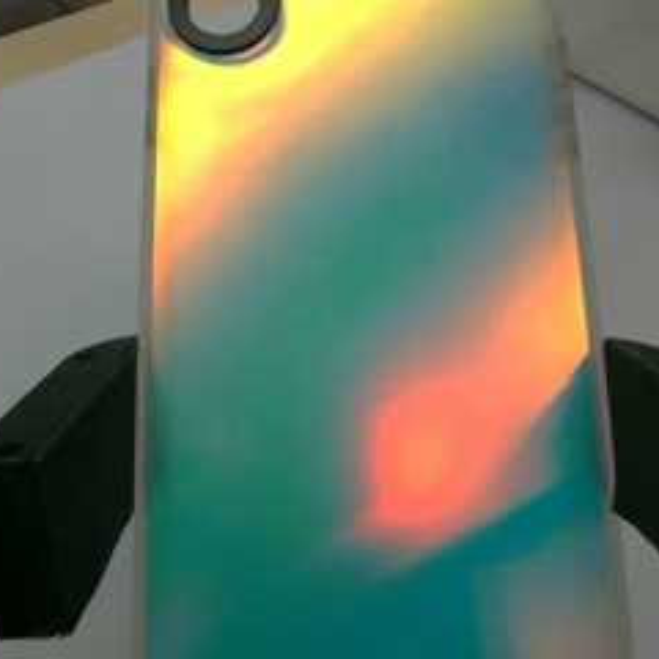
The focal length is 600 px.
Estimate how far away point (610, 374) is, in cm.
8.5
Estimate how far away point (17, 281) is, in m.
0.243
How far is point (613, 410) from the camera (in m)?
0.085
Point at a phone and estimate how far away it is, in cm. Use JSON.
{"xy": [374, 517], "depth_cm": 7.9}
